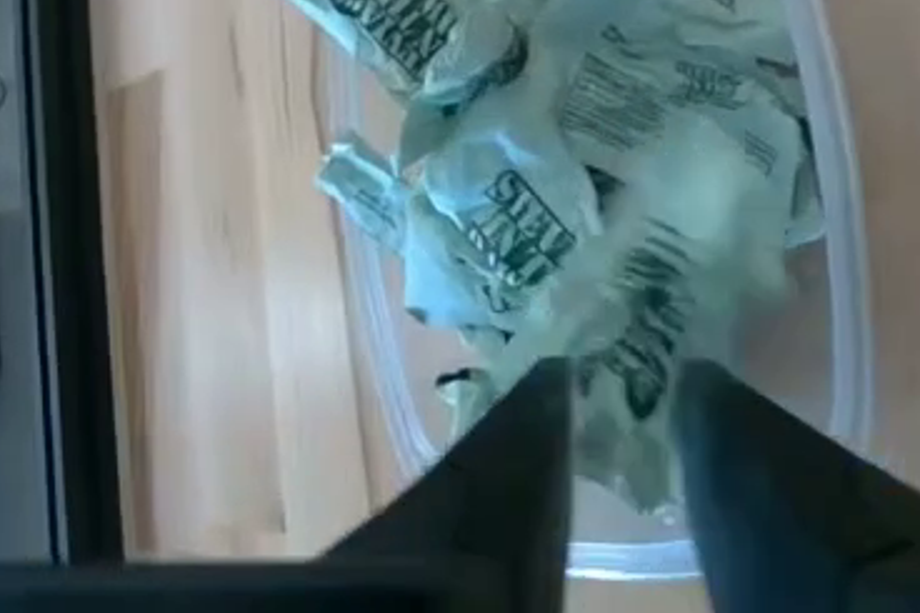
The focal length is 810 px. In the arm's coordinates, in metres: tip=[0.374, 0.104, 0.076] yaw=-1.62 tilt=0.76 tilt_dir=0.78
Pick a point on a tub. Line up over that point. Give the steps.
Tub: at (831, 271)
Spot straight below the gripper: (791, 383)
Gap right in the image: about 0.010 m
Gap up in the image: about 0.022 m
Image right, in the arm's axes = (cos(yaw), sin(yaw)) = (cos(-1.62), sin(-1.62)) = (-0.049, -0.999)
Image up, in the arm's axes = (-sin(yaw), cos(yaw)) = (0.999, -0.049)
Move = gap right * image right + gap up * image up = 0.010 * (-0.049, -0.999) + 0.022 * (0.999, -0.049) = (0.021, -0.011) m
Target = tip + move = (0.374, 0.104) + (0.021, -0.011) = (0.395, 0.093) m
Length of the move = sqrt(0.021^2 + (-0.011)^2) = 0.024 m
Lined up to begin with (within 0.02 m)? 0.024 >= 0.02, so no
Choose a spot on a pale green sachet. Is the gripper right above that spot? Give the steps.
Pale green sachet: at (638, 336)
Spot straight below the gripper: (791, 383)
Gap right in the image: about -0.009 m
Gap up in the image: about 0.009 m
Image right, in the arm's axes = (cos(yaw), sin(yaw)) = (cos(-1.62), sin(-1.62)) = (-0.049, -0.999)
Image up, in the arm's axes = (-sin(yaw), cos(yaw)) = (0.999, -0.049)
Move = gap right * image right + gap up * image up = -0.009 * (-0.049, -0.999) + 0.009 * (0.999, -0.049) = (0.009, 0.009) m
Target = tip + move = (0.374, 0.104) + (0.009, 0.009) = (0.383, 0.113) m
Length of the move = sqrt(0.009^2 + 0.009^2) = 0.013 m
Lined up (within 0.02 m)? 0.013 < 0.02, so yes
